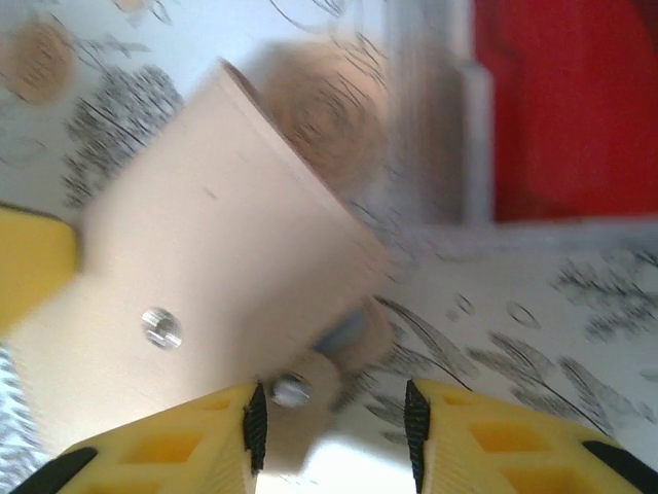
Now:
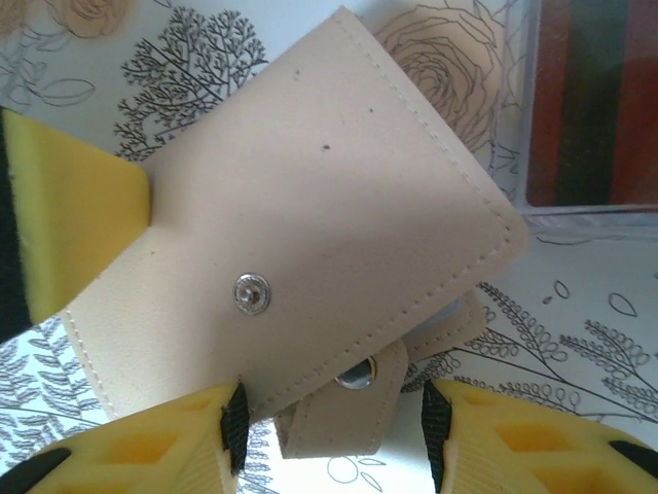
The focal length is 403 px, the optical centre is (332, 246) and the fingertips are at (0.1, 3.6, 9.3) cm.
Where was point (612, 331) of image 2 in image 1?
[517, 343]
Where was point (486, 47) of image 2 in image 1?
[375, 80]
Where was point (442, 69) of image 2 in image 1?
[337, 103]
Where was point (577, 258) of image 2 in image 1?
[475, 272]
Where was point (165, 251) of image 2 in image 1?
[91, 297]
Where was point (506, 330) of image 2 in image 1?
[416, 346]
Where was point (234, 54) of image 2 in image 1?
[157, 106]
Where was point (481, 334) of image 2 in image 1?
[392, 351]
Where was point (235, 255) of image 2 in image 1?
[148, 296]
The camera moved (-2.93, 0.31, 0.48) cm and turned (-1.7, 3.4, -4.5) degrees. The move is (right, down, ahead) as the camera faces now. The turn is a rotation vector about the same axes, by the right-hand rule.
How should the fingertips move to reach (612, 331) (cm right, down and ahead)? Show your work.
Same point in image 1: (517, 343)
Lens distortion: small
With the camera's turn undone = (517, 343) rotated by (1.7, -3.4, 4.5) degrees = (480, 341)
Shift in x = 480 - 612 = -132 px
Pixels from centre = 480 - 332 = 148 px
Depth = (focal length * move right - pixels from centre * move ahead) / shift = (403 * (-2.93) - 148 * 0.48) / (-132) = (-1180.79 - 71.04) / (-132) = -1251.83 / (-132) = 9.5 cm
Right of the camera = (x - centre x) * depth / focal length = (612 - 332) * 9.5 / 403 = 6.6 cm
Down from the camera = (y - centre y) * depth / focal length = (331 - 246) * 9.5 / 403 = 2.0 cm
From the fingertips = (right, down, depth) - fingertips = (6.6, 2.0, 9.5) - (0.1, 3.6, 9.3) = (6.5, -1.6, 0.2) cm
If I closed now, would that point be between the fingertips? no
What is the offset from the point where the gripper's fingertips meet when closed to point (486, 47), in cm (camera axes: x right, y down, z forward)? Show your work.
Same point in image 1: (375, 80)
Lens distortion: small
With the camera's turn undone = (375, 80) rotated by (1.7, -3.4, 4.5) degrees = (365, 70)
Shift in x = 365 - 486 = -121 px
Pixels from centre = 365 - 332 = 33 px
Depth = (focal length * move right - pixels from centre * move ahead) / shift = (403 * (-2.93) - 33 * 0.48) / (-121) = (-1180.79 - 15.84) / (-121) = -1196.63 / (-121) = 9.9 cm
Right of the camera = (x - centre x) * depth / focal length = (486 - 332) * 9.9 / 403 = 3.8 cm
Down from the camera = (y - centre y) * depth / focal length = (47 - 246) * 9.9 / 403 = -4.9 cm
From the fingertips = (right, down, depth) - fingertips = (3.8, -4.9, 9.9) - (0.1, 3.6, 9.3) = (3.7, -8.5, 0.6) cm
If I closed now, would that point be between the fingertips? no
